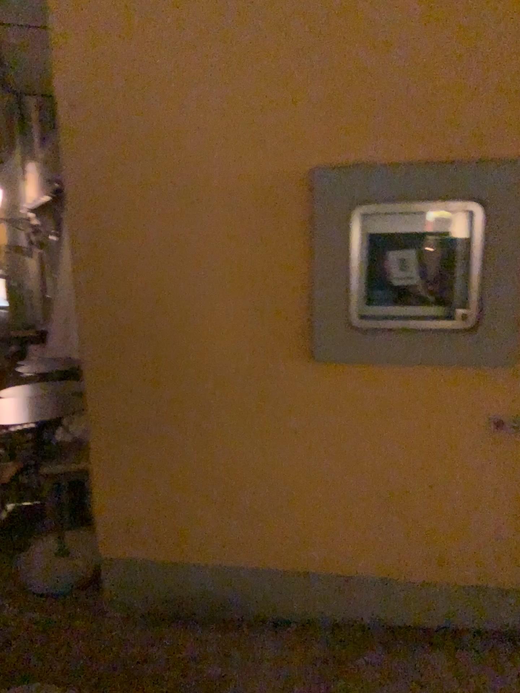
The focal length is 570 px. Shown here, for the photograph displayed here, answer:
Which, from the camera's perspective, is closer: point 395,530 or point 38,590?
point 395,530

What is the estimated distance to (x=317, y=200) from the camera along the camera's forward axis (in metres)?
2.02

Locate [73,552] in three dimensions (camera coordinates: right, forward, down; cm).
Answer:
(-97, 299, 111)

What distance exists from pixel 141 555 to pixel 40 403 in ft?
6.10

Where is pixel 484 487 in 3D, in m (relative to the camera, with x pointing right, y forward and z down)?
(0.87, 2.20, 0.57)

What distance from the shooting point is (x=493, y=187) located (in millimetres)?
1929

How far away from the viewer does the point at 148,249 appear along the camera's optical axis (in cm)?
221

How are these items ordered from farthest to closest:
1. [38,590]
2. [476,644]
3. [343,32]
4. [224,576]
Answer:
[38,590] > [224,576] > [476,644] > [343,32]

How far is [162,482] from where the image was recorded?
2393mm

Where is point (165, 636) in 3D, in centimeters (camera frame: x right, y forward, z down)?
(-38, 234, 121)

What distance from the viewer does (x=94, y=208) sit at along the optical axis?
7.25ft

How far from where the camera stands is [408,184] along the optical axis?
1.97 metres

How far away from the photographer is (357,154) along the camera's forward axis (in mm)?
2039

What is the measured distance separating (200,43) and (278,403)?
1.35 m

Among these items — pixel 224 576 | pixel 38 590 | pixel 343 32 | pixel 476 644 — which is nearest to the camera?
pixel 343 32

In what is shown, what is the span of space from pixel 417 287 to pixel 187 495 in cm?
125

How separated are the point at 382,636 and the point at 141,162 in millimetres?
2053

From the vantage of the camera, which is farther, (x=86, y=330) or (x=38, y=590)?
(x=38, y=590)

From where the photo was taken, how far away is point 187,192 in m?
2.14

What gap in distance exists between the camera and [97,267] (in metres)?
2.26

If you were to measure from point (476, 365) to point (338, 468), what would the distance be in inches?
26.0

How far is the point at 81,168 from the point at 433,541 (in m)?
2.00
